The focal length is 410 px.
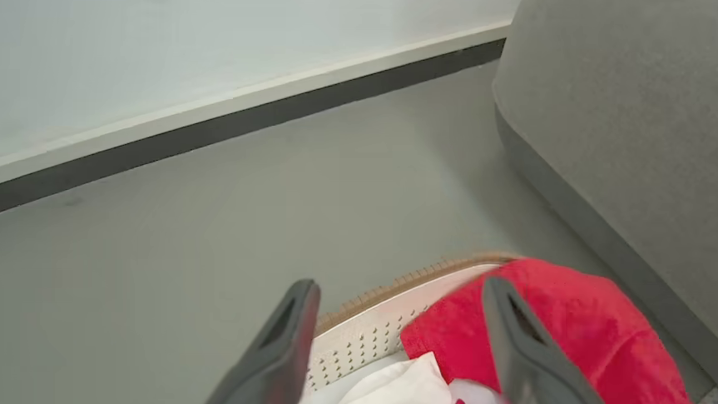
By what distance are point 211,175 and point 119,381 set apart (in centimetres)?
28.7

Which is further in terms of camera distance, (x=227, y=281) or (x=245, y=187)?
(x=245, y=187)

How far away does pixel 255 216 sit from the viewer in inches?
21.35

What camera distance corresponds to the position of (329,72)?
2.052 feet

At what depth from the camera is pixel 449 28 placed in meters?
0.68

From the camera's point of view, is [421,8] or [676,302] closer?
[676,302]

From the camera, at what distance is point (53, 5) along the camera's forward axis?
434mm

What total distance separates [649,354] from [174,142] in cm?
59.4

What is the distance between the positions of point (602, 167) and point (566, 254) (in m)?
0.15

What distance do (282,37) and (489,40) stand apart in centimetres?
36.8

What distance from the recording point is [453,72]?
75.2 cm

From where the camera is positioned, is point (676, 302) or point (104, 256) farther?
point (104, 256)

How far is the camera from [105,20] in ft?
1.52

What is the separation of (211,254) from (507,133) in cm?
39.9

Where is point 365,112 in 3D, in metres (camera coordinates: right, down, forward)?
(0.013, -0.142, 0.683)

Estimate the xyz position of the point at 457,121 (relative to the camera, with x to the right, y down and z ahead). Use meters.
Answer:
(0.162, -0.131, 0.675)

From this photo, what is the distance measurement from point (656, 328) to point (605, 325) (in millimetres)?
242

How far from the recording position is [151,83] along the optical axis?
0.53m

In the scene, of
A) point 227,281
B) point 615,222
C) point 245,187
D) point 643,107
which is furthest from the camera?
point 245,187

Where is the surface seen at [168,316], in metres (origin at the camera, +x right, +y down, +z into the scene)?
(-0.210, 0.127, 0.451)

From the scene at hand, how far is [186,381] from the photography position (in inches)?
15.90

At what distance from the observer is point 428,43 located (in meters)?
0.68

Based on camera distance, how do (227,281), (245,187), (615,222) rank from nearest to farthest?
(615,222) → (227,281) → (245,187)
